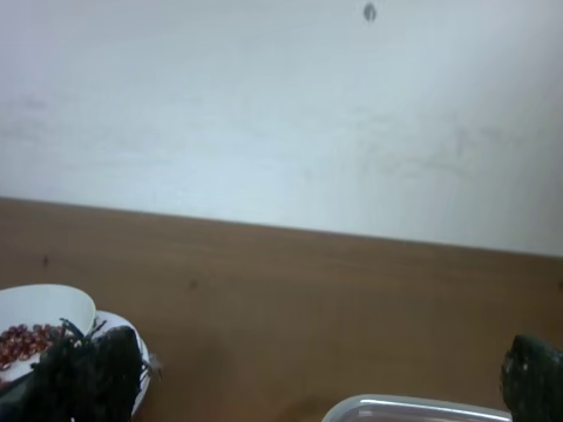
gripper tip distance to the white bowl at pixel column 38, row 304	345 mm
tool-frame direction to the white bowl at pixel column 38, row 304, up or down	down
